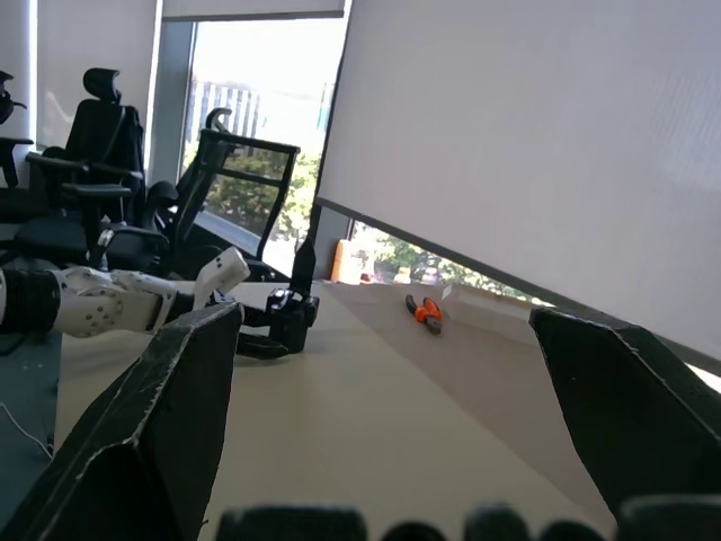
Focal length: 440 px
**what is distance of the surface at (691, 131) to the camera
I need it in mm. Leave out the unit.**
802

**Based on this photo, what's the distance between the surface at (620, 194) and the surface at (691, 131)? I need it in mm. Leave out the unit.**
155

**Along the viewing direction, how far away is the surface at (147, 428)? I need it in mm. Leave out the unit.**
59

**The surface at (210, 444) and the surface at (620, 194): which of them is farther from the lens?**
surface at (620, 194)

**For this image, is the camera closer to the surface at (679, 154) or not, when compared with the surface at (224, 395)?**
No

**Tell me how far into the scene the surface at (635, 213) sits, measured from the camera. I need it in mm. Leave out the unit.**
861

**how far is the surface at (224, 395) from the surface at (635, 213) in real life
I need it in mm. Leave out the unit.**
963

